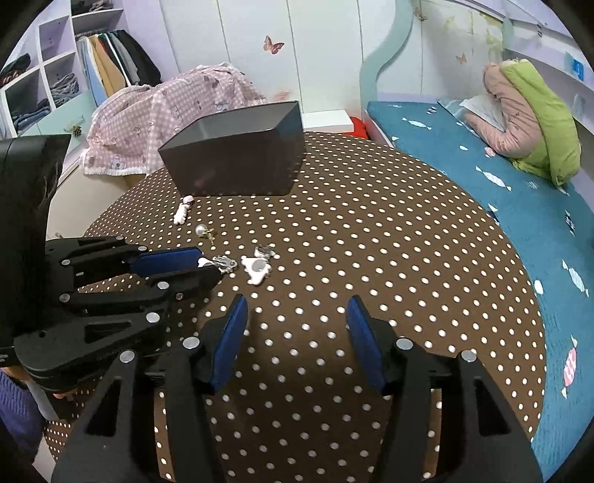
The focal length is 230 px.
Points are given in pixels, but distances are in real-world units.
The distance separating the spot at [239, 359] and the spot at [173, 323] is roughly 6.1 centimeters.
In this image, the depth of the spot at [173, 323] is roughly 14.2 centimeters.
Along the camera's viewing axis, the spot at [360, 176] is 22.1 centimeters out.
